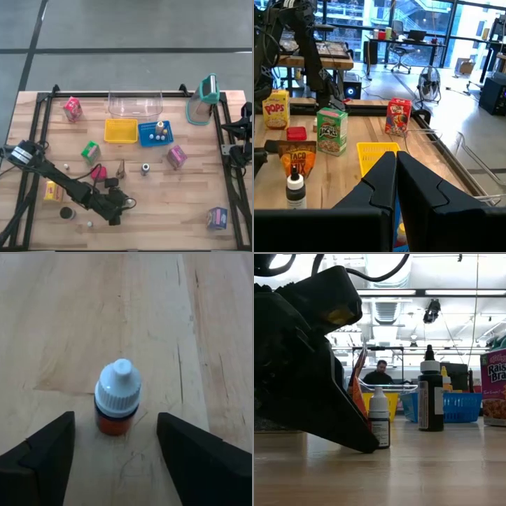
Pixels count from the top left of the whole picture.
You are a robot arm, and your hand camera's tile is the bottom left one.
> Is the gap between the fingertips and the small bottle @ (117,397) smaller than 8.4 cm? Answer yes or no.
yes
